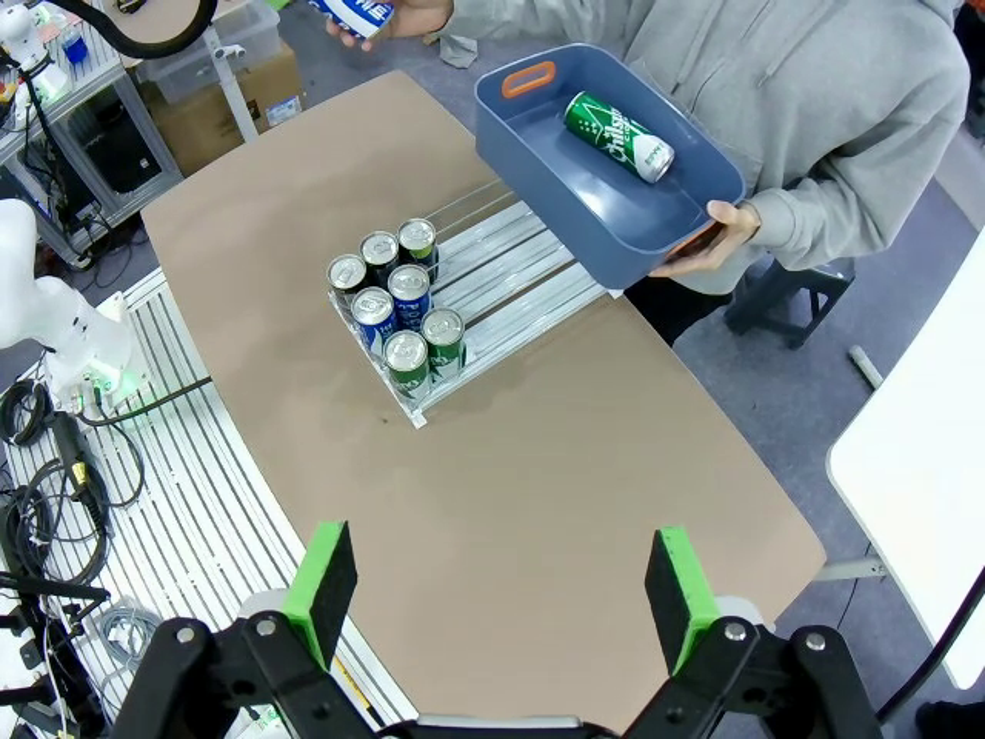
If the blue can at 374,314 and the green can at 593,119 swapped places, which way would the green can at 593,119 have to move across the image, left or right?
Left.
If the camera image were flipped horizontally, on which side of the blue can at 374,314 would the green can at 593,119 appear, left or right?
Left.
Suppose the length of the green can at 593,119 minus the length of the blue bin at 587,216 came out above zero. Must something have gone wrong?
Yes.
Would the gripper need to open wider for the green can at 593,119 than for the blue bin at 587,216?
No.
